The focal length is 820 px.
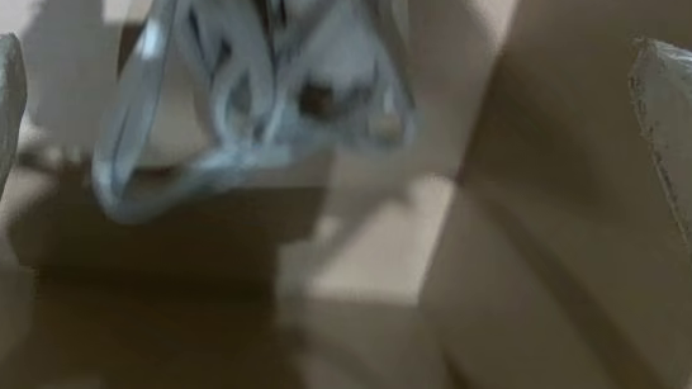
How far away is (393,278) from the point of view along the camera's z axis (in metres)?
0.278

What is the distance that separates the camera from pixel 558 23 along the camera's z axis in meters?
0.216

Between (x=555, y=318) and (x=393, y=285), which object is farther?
(x=393, y=285)

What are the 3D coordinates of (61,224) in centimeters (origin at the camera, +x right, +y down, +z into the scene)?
(-8.7, 0.9, 24.4)

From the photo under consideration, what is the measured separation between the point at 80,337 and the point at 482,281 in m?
0.118

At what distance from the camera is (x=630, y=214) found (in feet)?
0.610

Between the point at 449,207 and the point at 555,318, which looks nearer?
the point at 555,318

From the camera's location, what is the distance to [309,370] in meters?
0.252

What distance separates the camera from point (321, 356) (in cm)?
25.7

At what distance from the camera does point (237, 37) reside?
0.195 m

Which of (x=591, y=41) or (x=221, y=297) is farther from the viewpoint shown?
(x=221, y=297)

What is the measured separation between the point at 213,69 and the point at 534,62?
0.087 m

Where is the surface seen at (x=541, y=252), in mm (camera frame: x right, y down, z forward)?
(49, 14, 216)

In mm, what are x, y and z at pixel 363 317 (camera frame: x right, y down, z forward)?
(5, 40, 275)

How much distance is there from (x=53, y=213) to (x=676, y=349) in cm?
17.0

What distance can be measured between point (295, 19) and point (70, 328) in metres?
0.117

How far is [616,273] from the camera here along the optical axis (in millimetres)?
188

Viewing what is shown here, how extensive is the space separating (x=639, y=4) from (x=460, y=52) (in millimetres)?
65

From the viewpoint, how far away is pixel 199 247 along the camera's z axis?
0.258m

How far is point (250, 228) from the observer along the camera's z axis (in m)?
0.258

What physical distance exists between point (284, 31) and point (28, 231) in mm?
107
